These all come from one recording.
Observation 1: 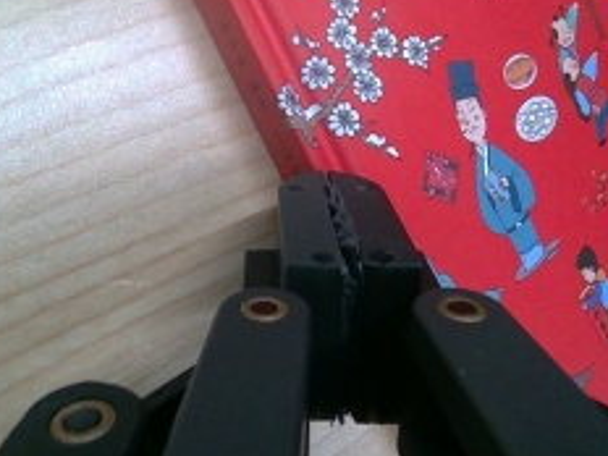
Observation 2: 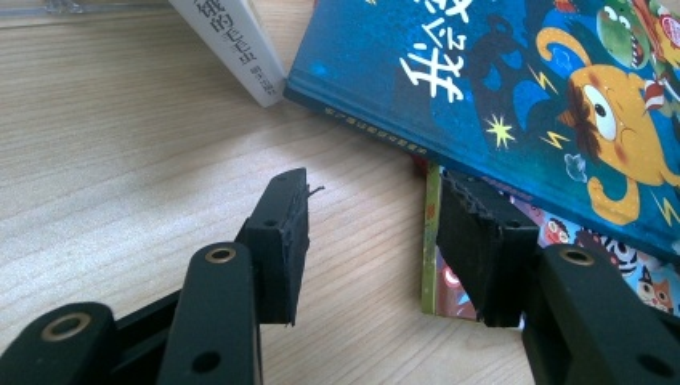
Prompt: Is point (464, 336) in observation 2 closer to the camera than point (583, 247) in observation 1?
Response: no

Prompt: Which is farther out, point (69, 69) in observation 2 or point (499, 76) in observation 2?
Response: point (499, 76) in observation 2

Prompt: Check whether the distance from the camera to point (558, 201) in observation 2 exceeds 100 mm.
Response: yes

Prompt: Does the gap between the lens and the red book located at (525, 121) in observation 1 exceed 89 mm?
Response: yes

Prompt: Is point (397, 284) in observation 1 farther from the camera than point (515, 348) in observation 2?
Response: no

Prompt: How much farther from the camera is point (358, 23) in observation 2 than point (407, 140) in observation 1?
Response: 53 mm

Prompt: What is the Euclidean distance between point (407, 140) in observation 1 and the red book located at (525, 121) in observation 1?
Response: ~36 mm

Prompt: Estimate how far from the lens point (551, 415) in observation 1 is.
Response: ~55 mm

